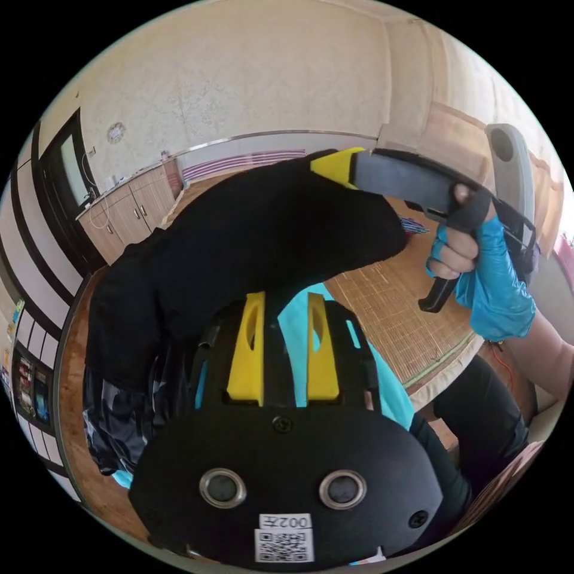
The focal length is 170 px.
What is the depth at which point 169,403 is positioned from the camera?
0.21 meters

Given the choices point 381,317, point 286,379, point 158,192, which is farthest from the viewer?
point 158,192

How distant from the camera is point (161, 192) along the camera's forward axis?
4.133 feet

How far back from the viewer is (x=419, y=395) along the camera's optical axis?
10.75 inches

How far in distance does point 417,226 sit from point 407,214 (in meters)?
0.35

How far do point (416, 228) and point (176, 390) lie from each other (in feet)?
3.35

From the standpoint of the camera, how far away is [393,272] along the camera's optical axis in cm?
54.3

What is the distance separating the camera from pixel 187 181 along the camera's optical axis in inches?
62.96

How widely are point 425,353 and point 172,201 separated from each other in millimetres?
2193

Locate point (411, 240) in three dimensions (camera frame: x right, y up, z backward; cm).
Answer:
(60.5, 25.6, -68.8)

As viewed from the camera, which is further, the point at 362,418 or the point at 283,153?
the point at 283,153

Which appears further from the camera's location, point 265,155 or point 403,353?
point 265,155

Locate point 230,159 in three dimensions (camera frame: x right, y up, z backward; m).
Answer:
(-0.719, 1.616, -1.616)

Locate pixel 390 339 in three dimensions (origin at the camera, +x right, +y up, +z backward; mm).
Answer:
(264, -126, -385)

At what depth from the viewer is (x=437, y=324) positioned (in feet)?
1.29

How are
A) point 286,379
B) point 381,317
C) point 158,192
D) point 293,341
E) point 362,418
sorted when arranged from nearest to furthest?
point 362,418
point 286,379
point 293,341
point 381,317
point 158,192

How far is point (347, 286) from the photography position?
1.671ft

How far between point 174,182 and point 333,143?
6.856 feet

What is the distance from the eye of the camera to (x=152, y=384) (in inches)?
8.90

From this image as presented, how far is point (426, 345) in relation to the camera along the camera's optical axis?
35.7 cm

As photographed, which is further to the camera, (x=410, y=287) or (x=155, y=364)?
(x=410, y=287)

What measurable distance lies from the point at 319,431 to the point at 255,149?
7.968ft

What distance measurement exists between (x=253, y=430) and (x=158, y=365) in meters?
0.34
